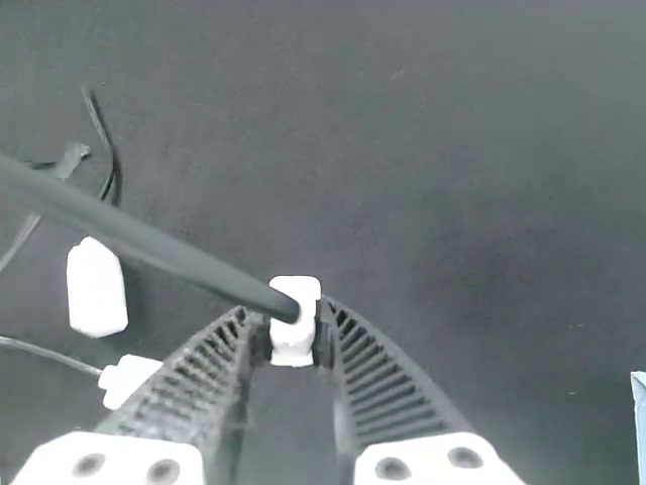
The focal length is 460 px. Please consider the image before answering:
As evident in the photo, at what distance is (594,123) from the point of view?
31.0 centimetres

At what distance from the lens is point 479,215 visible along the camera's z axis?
11.41 inches

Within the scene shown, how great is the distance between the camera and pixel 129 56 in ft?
1.091

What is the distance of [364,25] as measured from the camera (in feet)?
1.110

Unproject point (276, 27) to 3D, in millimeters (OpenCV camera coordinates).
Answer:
(-31, -153, 339)

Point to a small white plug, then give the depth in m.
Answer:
(294, 338), 0.120 m

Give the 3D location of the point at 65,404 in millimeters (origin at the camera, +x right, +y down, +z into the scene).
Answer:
(-141, 94, 257)

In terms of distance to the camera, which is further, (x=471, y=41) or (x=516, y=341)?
(x=471, y=41)

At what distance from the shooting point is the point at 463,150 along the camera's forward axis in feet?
1.000

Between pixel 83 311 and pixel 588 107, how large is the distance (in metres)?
0.344

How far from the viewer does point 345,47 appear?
33.2 cm

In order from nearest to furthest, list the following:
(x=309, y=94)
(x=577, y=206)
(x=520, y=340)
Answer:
(x=520, y=340), (x=577, y=206), (x=309, y=94)

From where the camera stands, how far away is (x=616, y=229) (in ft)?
0.938

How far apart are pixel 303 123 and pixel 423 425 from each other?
0.256m

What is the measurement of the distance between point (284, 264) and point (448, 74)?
17.8cm

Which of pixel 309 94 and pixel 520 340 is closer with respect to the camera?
pixel 520 340

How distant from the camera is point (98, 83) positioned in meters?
0.325

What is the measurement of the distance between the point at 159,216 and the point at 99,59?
135mm
